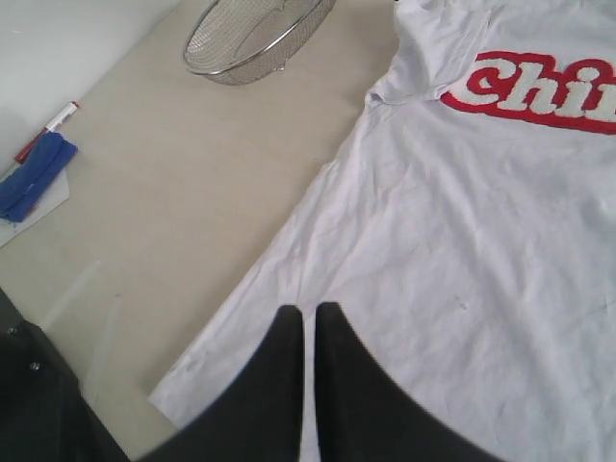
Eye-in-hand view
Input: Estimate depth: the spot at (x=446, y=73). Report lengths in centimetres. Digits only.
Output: 52.9
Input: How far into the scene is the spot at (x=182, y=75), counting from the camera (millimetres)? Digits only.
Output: 790
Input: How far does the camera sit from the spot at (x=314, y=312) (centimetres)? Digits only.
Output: 11.0
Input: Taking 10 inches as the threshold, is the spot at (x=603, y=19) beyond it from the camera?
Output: Yes.
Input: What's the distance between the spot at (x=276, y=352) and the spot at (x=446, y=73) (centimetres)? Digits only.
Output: 50.2
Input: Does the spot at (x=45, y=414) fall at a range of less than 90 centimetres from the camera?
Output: Yes.
